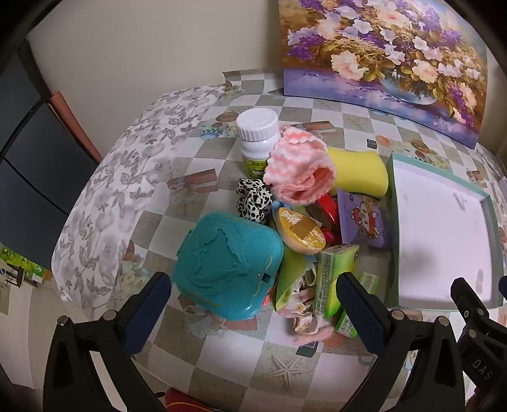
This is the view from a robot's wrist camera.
1. Tell me the width of the round yellow-lidded cup in the real world. In mm, please. Use a full sentence.
The span of the round yellow-lidded cup from edge to edge is 54 millimeters.
2. Which lies at a shorter distance from the camera: the green tissue pack or the worktop? Use a full sentence.
Comparing the green tissue pack with the worktop, the nearer to the camera is the green tissue pack.
3. Tell me the distance from the viewpoint to the purple wipes packet. In mm, please. Use a full sentence.
The purple wipes packet sits 205 millimeters from the camera.
